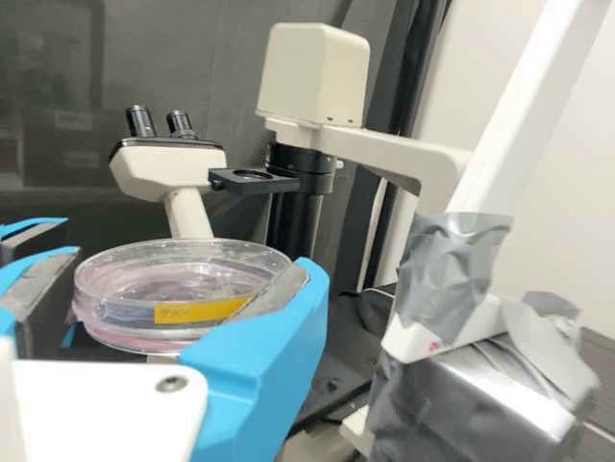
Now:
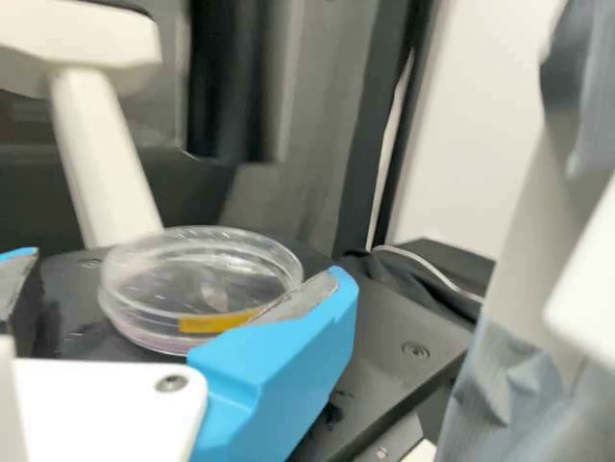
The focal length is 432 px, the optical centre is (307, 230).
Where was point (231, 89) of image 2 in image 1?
[290, 240]
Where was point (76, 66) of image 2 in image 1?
[185, 188]
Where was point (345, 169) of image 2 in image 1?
[343, 226]
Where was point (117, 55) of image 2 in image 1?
[206, 178]
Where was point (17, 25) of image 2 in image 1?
[156, 167]
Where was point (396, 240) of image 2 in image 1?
[380, 284]
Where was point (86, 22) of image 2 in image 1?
[190, 160]
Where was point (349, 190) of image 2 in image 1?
[345, 243]
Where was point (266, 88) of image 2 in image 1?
[305, 239]
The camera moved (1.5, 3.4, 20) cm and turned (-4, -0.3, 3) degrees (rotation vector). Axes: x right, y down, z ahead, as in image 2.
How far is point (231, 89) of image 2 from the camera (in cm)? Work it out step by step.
In image 1: (290, 240)
Lens distortion: small
With the camera's turn undone = (290, 240) rotated by (4, 0.3, -3) degrees = (292, 211)
Disparity in y = 211 - 89 = 122 px
Pixels from centre = 211 - 230 = -19 px
Depth = (focal length · move down - pixels from centre · move ahead) / disparity = (432 · 3.4 - (-19) · 20) / 122 = (1468.8 - (-380)) / 122 = 1848.8 / 122 = 15.2 cm
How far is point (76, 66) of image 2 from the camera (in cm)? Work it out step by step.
In image 1: (185, 188)
Lens distortion: small
With the camera's turn undone = (185, 188) rotated by (4, 0.3, -3) degrees = (184, 164)
Disparity in x = 184 - 76 = 108 px
Pixels from centre = 184 - 307 = -123 px
Depth = (focal length · move right - pixels from centre · move ahead) / disparity = (432 · 1.5 - (-123) · 20) / 108 = (648 - (-2460)) / 108 = 3108 / 108 = 28.8 cm
